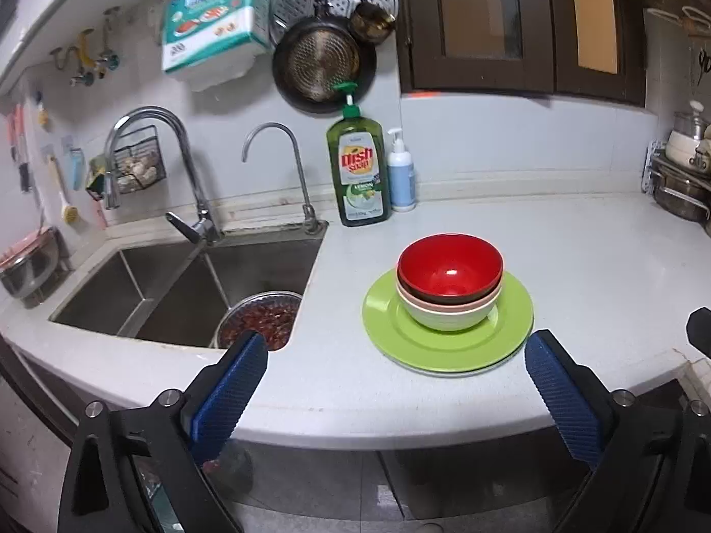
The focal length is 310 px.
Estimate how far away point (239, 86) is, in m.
0.599
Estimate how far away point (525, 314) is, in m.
0.361
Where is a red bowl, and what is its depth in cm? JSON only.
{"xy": [449, 270], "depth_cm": 40.2}
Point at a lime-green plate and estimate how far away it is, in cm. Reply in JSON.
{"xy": [420, 348], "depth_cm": 34.1}
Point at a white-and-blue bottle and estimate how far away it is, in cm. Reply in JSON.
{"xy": [400, 166], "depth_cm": 64.5}
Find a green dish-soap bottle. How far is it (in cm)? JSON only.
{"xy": [355, 138], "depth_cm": 56.5}
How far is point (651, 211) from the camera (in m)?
0.618
